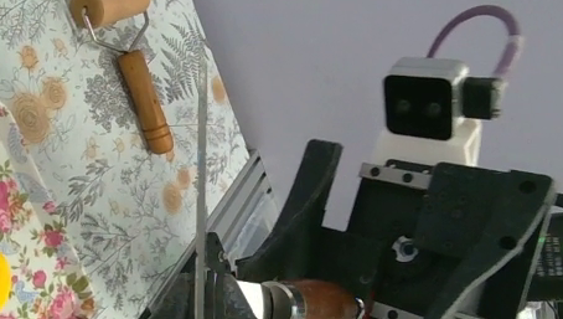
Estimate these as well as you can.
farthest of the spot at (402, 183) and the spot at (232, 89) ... the spot at (232, 89)
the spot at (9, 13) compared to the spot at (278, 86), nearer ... the spot at (9, 13)
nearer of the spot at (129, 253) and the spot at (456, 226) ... the spot at (456, 226)
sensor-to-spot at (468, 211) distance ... 0.29 m
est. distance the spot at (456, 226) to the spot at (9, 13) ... 0.40 m
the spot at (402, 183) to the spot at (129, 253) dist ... 0.33 m
